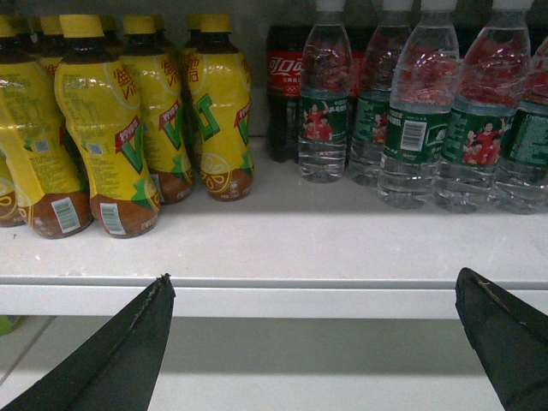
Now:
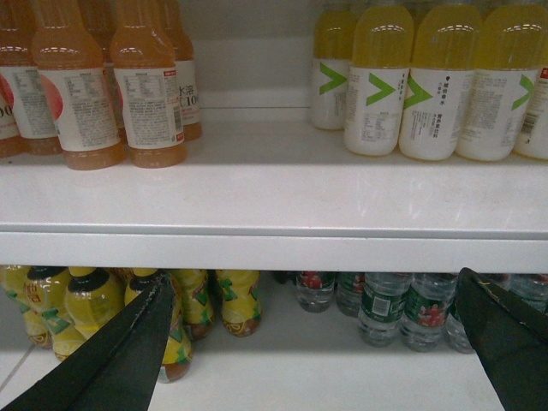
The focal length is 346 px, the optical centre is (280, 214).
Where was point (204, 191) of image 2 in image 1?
out of view
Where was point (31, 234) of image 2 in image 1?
out of view
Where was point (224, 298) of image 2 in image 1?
[203, 135]
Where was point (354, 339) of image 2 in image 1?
[373, 204]
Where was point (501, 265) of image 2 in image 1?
out of view
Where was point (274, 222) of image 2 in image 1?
out of view
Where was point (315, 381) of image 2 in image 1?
[325, 237]
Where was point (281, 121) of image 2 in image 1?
out of view
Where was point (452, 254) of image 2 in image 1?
out of view
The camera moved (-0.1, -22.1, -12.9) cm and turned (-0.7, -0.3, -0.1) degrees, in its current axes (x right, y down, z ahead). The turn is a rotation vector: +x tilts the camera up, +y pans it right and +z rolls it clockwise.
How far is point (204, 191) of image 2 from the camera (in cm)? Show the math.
Match in image 1: out of view, so can't triangulate
Depth ≈ 33.5 cm
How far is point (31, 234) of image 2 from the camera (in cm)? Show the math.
Match in image 1: out of view, so can't triangulate
Depth ≈ 28.4 cm
